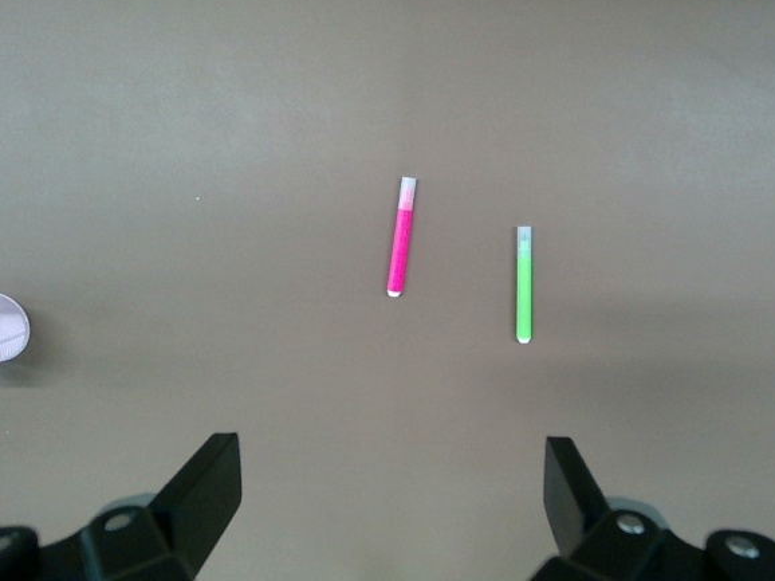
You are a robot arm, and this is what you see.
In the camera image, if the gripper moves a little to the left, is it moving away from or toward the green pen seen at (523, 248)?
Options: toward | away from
away from
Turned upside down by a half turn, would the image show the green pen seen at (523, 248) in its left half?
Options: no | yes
yes
